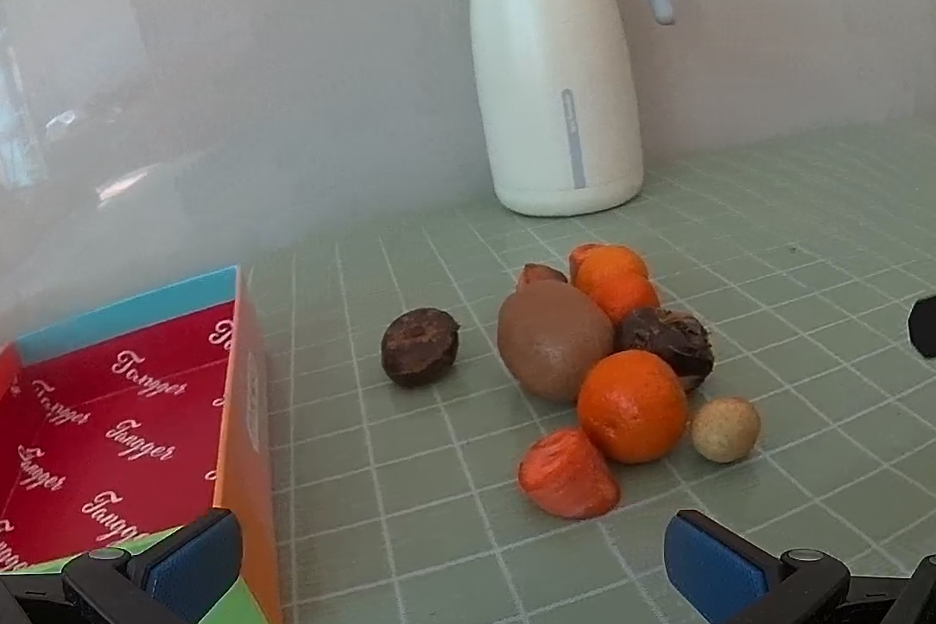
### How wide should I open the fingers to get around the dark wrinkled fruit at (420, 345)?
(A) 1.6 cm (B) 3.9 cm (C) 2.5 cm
B

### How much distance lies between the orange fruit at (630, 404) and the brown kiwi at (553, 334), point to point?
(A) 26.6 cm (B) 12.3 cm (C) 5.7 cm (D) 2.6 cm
C

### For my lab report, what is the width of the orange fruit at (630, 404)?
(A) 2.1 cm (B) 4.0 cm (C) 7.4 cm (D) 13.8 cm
B

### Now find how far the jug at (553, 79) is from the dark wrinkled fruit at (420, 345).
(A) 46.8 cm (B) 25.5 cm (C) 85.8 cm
B

